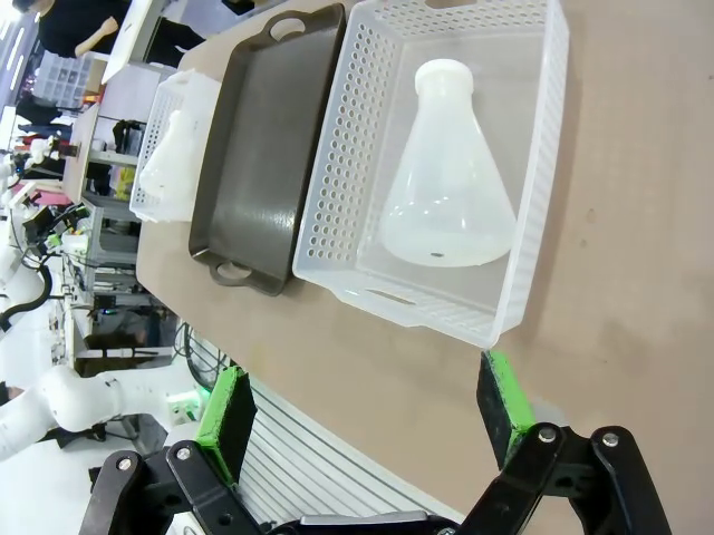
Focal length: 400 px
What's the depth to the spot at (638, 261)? 9.9 in
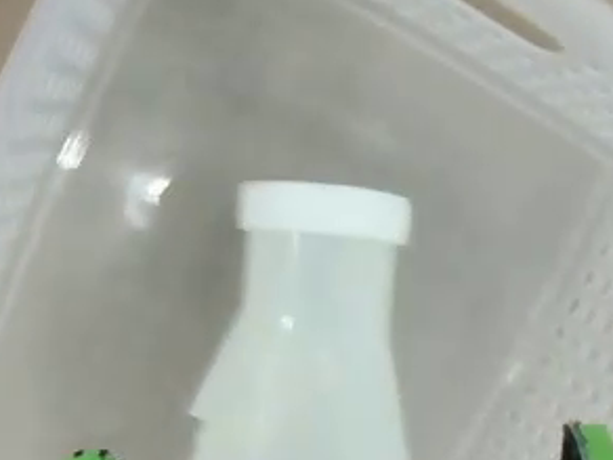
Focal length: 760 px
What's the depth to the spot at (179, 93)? 10.0 in
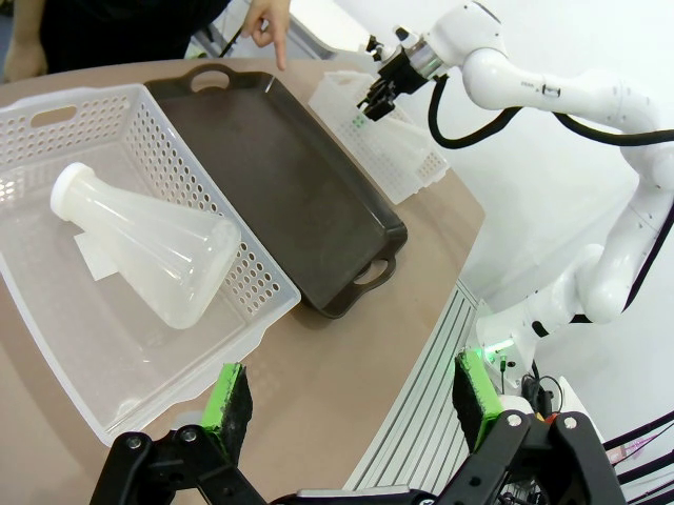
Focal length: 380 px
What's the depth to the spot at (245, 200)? 18.2 in
